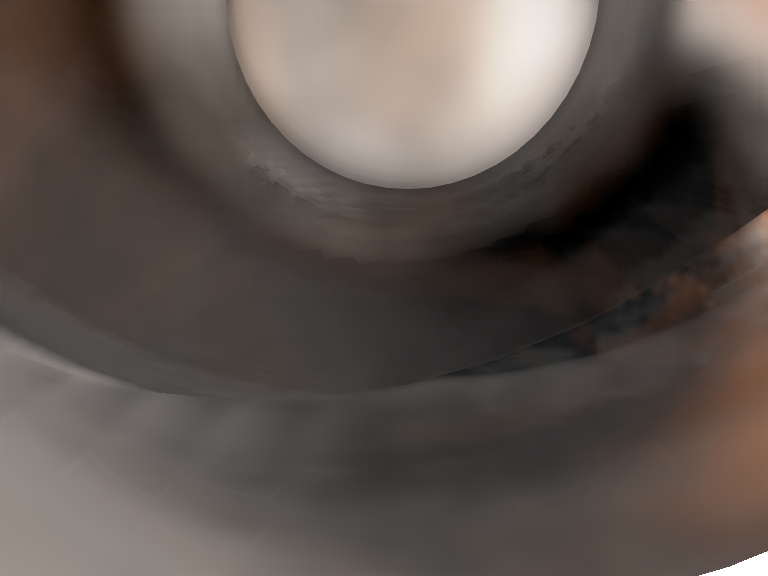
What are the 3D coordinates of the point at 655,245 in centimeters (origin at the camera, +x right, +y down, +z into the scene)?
(4.0, -0.6, 8.8)

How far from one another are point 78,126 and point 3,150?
0.022 m

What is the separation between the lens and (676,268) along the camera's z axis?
79 mm

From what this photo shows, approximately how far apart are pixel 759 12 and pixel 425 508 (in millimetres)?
106

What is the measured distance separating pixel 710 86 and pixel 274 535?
0.110 meters

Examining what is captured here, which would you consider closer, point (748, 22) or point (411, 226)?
point (748, 22)

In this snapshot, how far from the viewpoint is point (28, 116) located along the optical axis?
0.346 feet

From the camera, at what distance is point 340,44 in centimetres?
19.1

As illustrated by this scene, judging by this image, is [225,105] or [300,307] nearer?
[300,307]

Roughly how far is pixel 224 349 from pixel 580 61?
0.149 m

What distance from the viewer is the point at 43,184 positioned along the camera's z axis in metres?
0.101

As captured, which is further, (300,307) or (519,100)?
(519,100)

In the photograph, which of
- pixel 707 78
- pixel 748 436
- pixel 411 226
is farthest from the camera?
pixel 411 226

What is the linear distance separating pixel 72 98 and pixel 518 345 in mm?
99

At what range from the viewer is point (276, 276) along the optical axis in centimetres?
12.3

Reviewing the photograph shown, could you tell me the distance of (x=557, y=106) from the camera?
0.189 meters

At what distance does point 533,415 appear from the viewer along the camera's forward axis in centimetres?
3.1

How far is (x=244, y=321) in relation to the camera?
102 mm

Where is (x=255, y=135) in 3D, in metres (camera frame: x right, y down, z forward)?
(-0.041, -0.049, 0.190)

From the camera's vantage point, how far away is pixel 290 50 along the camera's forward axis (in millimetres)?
193

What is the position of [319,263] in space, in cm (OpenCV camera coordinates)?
(-1.5, -0.6, 13.6)

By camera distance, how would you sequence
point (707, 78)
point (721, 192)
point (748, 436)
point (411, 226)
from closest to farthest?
point (748, 436) < point (721, 192) < point (707, 78) < point (411, 226)

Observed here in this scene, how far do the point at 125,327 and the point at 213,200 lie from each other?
0.196ft
